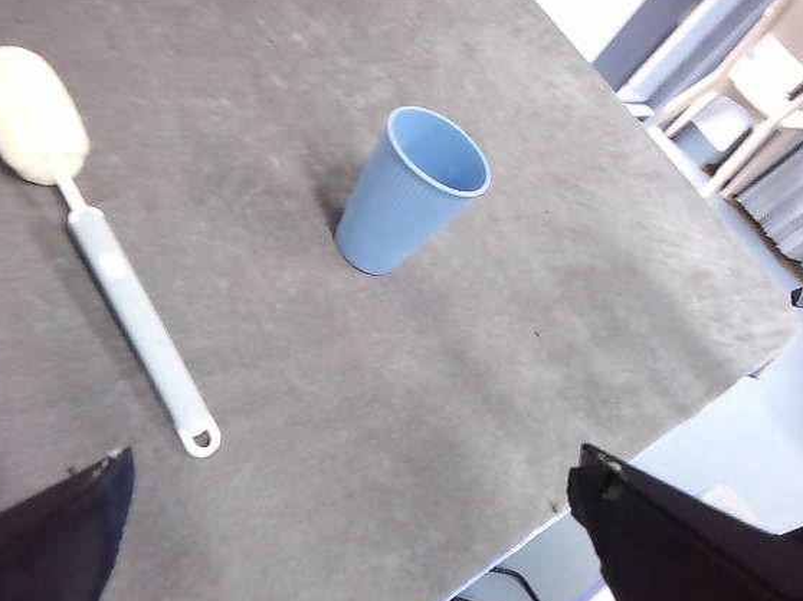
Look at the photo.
Q: camera view, up or down, to get the fingers pointed at the cup
A: up
Q: Test item: indicate whether the cup is located left or right of the gripper.
A: right
Q: Estimate depth: the cup. Report lengths in cm.
A: 49.3
Q: To get my fingers lined up with the handle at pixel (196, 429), which way and how far do I move sideways? Report lengths in cm. Use signs: + is right.
A: -8.6
Q: What depth would a depth sensor at the camera report for the handle? Report lengths in cm.
A: 35.4
